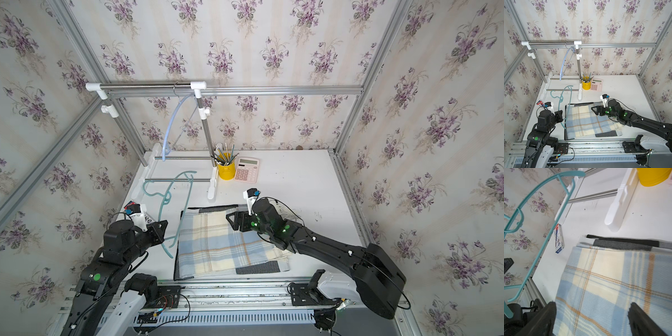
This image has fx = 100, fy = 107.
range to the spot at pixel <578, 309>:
25.5 cm
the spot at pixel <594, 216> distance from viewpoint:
39.5 cm
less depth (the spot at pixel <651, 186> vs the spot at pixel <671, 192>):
the spot at pixel <671, 192>
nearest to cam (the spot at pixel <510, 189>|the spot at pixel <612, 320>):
the spot at pixel <612, 320>
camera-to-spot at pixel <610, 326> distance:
19.7 cm
